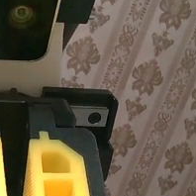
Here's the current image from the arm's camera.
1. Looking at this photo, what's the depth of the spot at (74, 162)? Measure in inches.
5.5 in.
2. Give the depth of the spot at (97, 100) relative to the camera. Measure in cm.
18.0 cm.
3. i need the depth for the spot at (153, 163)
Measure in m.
0.853 m.
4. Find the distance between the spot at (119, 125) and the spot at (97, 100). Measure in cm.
62.9 cm.
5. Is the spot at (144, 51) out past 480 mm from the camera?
Yes.
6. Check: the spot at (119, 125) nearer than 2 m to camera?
Yes.
